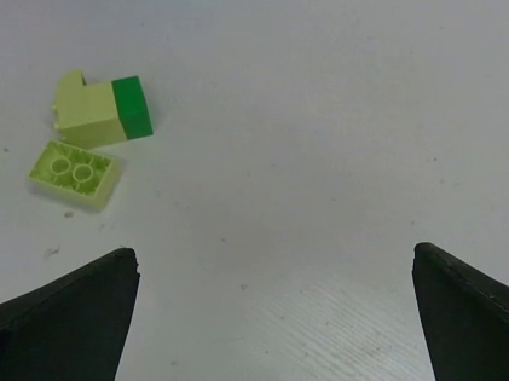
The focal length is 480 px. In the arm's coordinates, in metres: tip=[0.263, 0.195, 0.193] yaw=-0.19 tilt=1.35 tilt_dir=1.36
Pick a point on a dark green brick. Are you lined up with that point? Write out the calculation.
Dark green brick: pixel (128, 93)
Where the gripper would land if lowered straight down: (256, 350)
Error right in the image ≈ -0.095 m
Error up in the image ≈ 0.163 m
Image right, in the arm's axes = (cos(yaw), sin(yaw)) = (cos(-0.19), sin(-0.19)) = (0.982, -0.189)
Image up, in the arm's axes = (-sin(yaw), cos(yaw)) = (0.189, 0.982)
Move = error right × image right + error up × image up = -0.095 × (0.982, -0.189) + 0.163 × (0.189, 0.982) = (-0.062, 0.178) m
Goal = tip + move = (0.263, 0.195) + (-0.062, 0.178) = (0.201, 0.373) m
Length of the move = √((-0.062)² + 0.178²) = 0.188 m
Lined up (within 0.02 m)? 0.188 ≥ 0.02, so no
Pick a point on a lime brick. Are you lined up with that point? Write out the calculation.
Lime brick: pixel (77, 175)
Where the gripper would land if lowered straight down: (256, 350)
Error right in the image ≈ -0.123 m
Error up in the image ≈ 0.106 m
Image right, in the arm's axes = (cos(yaw), sin(yaw)) = (cos(-0.19), sin(-0.19)) = (0.982, -0.189)
Image up, in the arm's axes = (-sin(yaw), cos(yaw)) = (0.189, 0.982)
Move = error right × image right + error up × image up = -0.123 × (0.982, -0.189) + 0.106 × (0.189, 0.982) = (-0.101, 0.127) m
Goal = tip + move = (0.263, 0.195) + (-0.101, 0.127) = (0.162, 0.322) m
Length of the move = √((-0.101)² + 0.127²) = 0.162 m
Lined up (within 0.02 m)? 0.162 ≥ 0.02, so no
